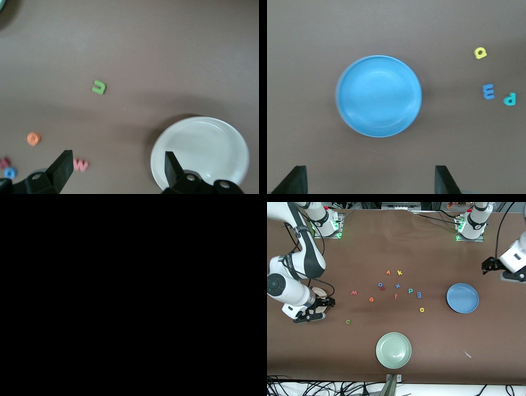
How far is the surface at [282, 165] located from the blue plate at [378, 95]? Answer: ~316 mm
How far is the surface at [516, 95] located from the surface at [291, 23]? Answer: ~566 mm
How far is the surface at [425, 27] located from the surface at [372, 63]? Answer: ~147 mm
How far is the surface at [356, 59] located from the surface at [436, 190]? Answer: ~408 mm
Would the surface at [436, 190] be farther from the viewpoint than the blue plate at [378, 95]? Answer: no
